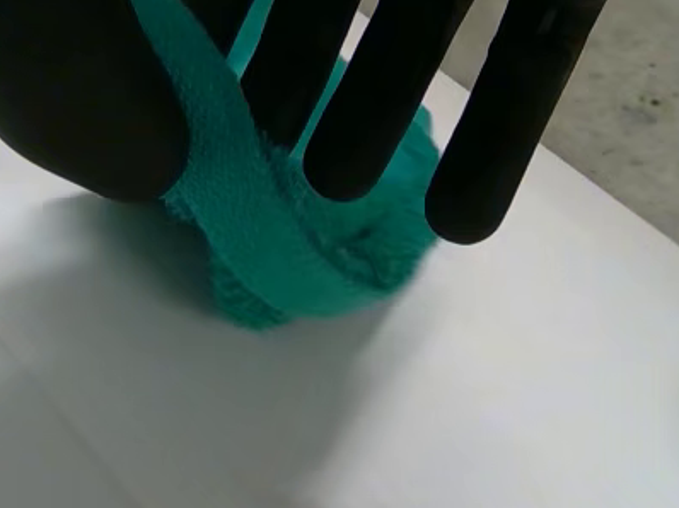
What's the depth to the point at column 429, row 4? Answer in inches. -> 5.1
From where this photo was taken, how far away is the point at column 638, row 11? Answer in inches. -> 21.7
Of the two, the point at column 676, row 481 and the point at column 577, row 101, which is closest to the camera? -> point at column 676, row 481
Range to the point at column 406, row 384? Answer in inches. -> 7.9
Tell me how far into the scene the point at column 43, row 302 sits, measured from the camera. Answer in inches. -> 5.7
